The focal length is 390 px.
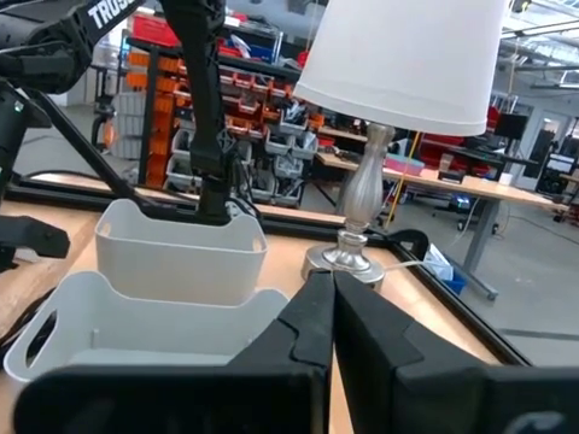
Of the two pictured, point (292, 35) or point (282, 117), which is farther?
point (292, 35)

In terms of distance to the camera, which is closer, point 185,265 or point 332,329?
point 332,329

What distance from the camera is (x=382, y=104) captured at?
423mm

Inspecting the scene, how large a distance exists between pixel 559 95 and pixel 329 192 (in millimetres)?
3634

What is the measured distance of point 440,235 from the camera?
11.441 ft

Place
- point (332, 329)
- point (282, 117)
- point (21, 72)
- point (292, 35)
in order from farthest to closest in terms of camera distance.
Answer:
point (292, 35)
point (282, 117)
point (21, 72)
point (332, 329)

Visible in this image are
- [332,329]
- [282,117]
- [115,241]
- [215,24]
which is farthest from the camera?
[282,117]

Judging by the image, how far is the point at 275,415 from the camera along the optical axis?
3.5cm

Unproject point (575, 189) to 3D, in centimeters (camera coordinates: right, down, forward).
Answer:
(370.7, -35.2, 497.9)

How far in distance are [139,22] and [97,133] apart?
141.7 centimetres

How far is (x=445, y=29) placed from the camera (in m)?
0.411

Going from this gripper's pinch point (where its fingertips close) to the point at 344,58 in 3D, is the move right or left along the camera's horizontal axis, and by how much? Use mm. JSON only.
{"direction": "right", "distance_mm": 50}

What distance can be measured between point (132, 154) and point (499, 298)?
9.049 ft

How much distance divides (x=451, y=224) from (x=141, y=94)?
3065 mm

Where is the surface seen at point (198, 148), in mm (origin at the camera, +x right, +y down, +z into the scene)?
(-150, -112, 645)

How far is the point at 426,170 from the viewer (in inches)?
102.06

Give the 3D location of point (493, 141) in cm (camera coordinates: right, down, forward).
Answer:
(197.0, -72.7, 373.1)

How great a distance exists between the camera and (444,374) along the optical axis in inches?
1.71

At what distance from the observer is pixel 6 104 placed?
0.284 m

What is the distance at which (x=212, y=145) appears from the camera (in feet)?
2.092

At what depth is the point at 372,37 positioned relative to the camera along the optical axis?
0.421 meters

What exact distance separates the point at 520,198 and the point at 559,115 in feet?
10.455

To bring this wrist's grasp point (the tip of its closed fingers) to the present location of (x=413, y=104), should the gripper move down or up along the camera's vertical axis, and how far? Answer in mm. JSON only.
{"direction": "up", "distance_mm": 141}

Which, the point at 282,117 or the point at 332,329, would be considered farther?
the point at 282,117

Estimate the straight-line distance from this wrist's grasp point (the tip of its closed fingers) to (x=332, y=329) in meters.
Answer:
0.038

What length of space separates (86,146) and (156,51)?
1.973 m

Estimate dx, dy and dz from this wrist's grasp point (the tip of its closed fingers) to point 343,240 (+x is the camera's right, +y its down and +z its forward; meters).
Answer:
(0.069, 0.016, 0.479)
